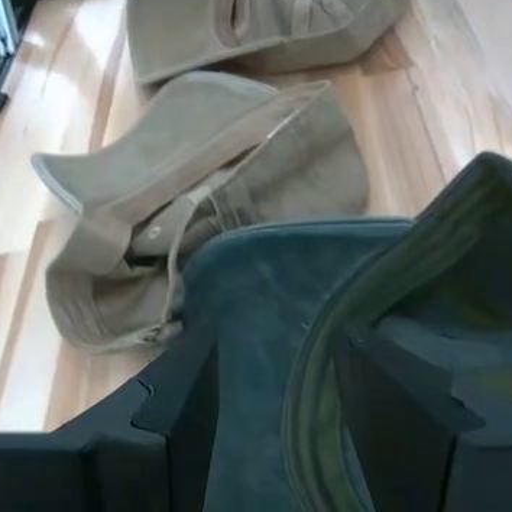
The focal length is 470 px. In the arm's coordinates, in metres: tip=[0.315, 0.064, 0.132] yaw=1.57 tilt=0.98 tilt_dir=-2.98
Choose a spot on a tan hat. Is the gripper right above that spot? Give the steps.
Tan hat: pixel (281, 32)
Going straight down, the gripper lands at: (327, 458)
Offset right in the image ≈ 0.001 m
Offset up in the image ≈ 0.327 m
Image right, in the arm's axes = (cos(yaw), sin(yaw)) = (cos(1.57), sin(1.57)) = (0.001, 1.000)
Image up, in the arm's axes = (-sin(yaw), cos(yaw)) = (-1.000, 0.001)
Move = offset right × image right + offset up × image up = 0.001 × (0.001, 1.000) + 0.327 × (-1.000, 0.001) = (-0.327, 0.001) m
Goal = tip + move = (0.315, 0.064) + (-0.327, 0.001) = (-0.012, 0.065) m
Length of the move = √((-0.327)² + 0.001²) = 0.327 m
Lined up (within 0.02 m)? 0.327 ≥ 0.02, so no
